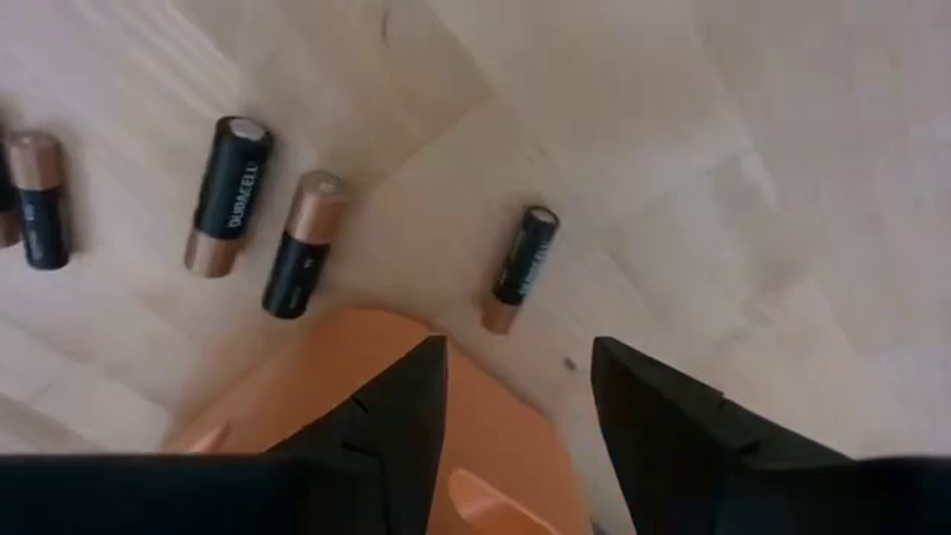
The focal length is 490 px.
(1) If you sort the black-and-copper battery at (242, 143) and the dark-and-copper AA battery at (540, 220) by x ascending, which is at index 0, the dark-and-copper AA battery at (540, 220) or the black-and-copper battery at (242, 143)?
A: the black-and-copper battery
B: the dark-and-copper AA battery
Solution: A
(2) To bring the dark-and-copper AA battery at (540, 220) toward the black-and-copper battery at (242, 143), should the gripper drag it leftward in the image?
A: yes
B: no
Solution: A
